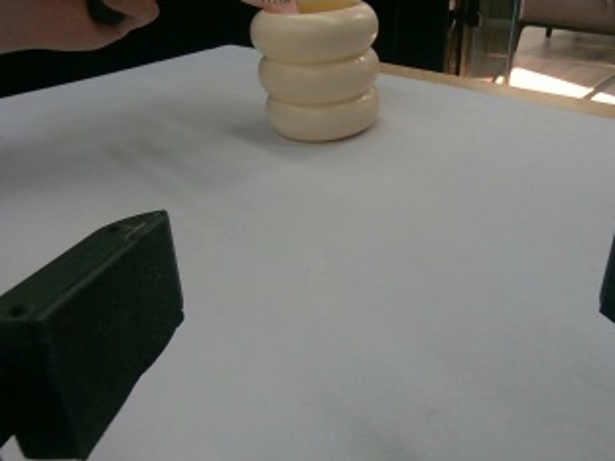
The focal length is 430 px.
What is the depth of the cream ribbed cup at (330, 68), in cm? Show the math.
Real size ≈ 9.7 cm
Edge pixels: (258, 72), (376, 67)
Size in the image = sqrt((376 - 258)^2 + (72 - 67)^2) = 118 px
Distance from the camera = focal length * real size / size in the image = 430 * 9.7 / 118 = 35.3 cm
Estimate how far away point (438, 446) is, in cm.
14.9
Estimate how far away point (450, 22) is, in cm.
151.5
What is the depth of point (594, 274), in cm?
21.5
